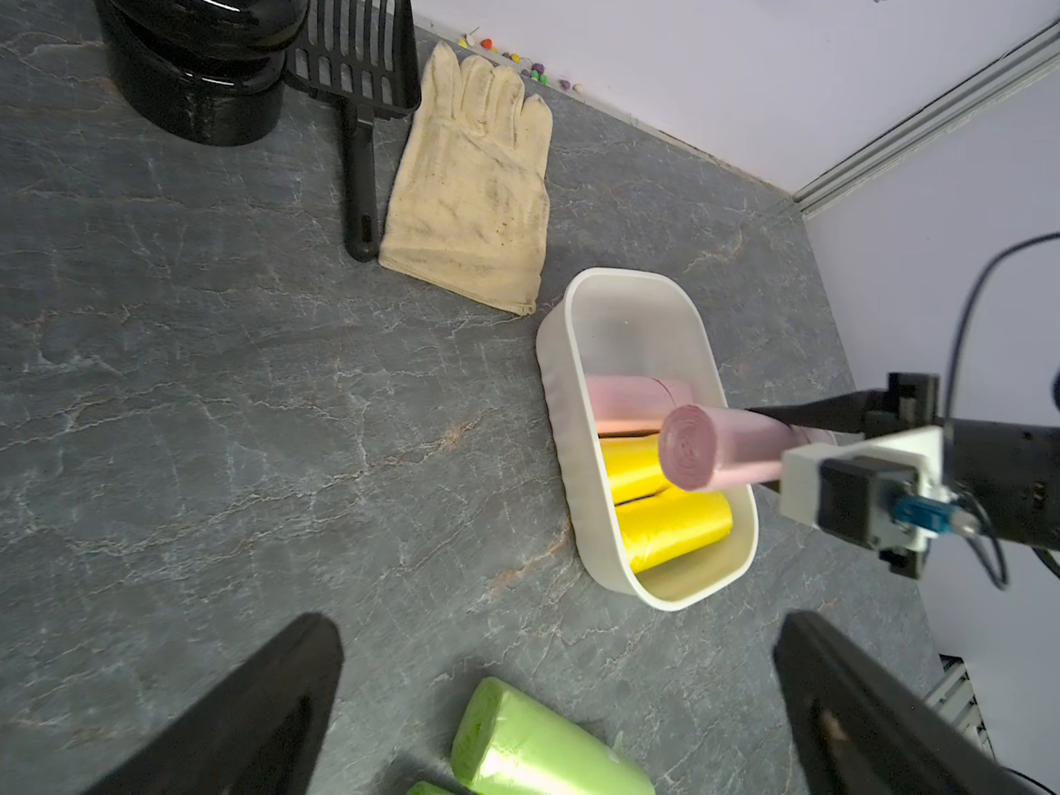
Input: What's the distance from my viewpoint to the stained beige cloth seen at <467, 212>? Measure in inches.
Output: 15.5 in.
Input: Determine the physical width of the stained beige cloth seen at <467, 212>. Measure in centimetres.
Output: 13.6 cm.
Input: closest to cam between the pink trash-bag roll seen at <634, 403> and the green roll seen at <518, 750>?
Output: The green roll.
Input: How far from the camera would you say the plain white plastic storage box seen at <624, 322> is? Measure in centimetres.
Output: 46.8 cm.
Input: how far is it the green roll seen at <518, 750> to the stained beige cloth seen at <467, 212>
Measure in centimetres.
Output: 35.4 cm.
